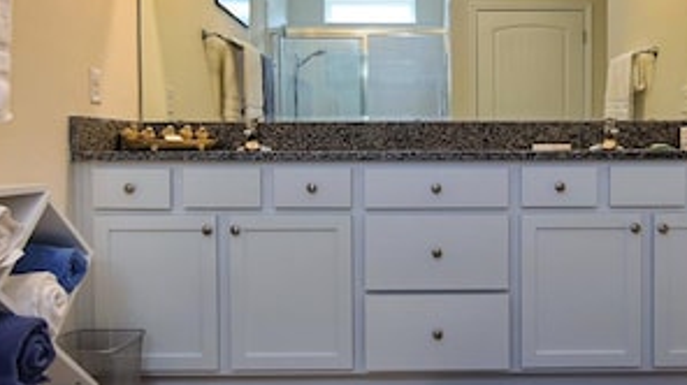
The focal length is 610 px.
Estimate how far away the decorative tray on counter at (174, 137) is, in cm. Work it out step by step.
Opposite edges: (117, 137), (217, 137)
Actual span ≈ 37.3 cm
Span in pixels = 217 − 117 = 100 px
Distance = focal length × actual span / span in pixels = 610 × 37.3 / 100 = 227.5 cm
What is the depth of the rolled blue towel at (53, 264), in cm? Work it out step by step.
Opposite edges: (22, 254), (86, 275)
Actual span ≈ 16.9 cm
Span in pixels = √((86 − 22)² + (275 − 254)²) = 67 px
Distance = focal length × actual span / span in pixels = 610 × 16.9 / 67 = 153.9 cm
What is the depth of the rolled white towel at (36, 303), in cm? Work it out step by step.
Opposite edges: (5, 278), (68, 312)
Actual span ≈ 16.2 cm
Span in pixels = √((68 − 5)² + (312 − 278)²) = 72 px
Distance = focal length × actual span / span in pixels = 610 × 16.2 / 72 = 137.2 cm
